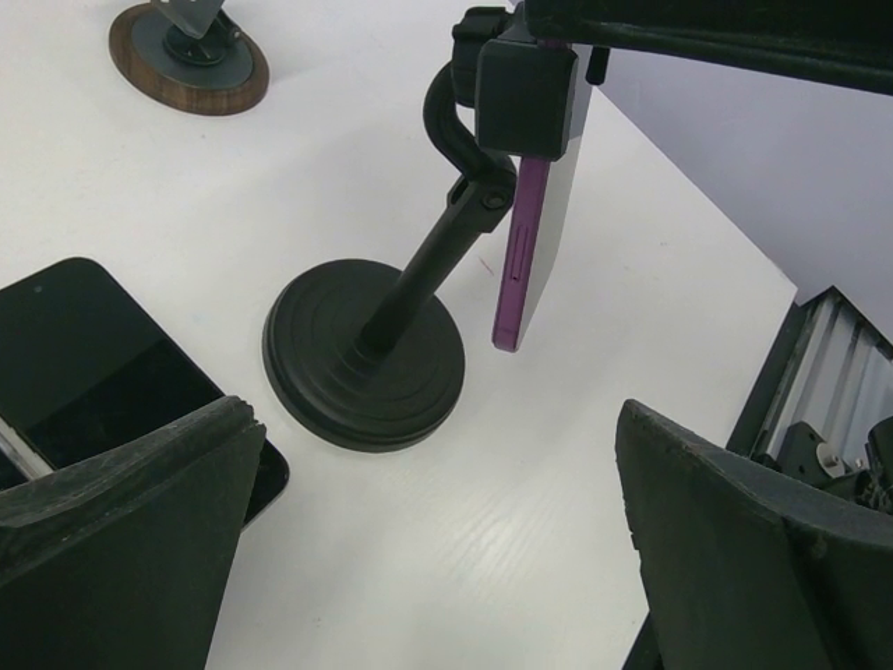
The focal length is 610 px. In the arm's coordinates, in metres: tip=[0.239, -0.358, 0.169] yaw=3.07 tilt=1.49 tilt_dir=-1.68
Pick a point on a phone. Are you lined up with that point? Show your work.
Phone: at (56, 345)
Where the gripper would land if lowered vertically: (290, 558)
Gap right in the image ~ -0.117 m
Gap up in the image ~ 0.072 m
Image right, in the arm's axes = (cos(yaw), sin(yaw)) = (cos(3.07), sin(3.07)) = (-0.997, 0.072)
Image up, in the arm's axes = (-sin(yaw), cos(yaw)) = (-0.072, -0.997)
Move = gap right * image right + gap up * image up = -0.117 * (-0.997, 0.072) + 0.072 * (-0.072, -0.997) = (0.111, -0.080) m
Target = tip + move = (0.239, -0.358) + (0.111, -0.080) = (0.350, -0.438) m
Length of the move = sqrt(0.111**2 + (-0.080)**2) = 0.137 m
Lined up (within 0.02 m)? 0.137 >= 0.02, so no
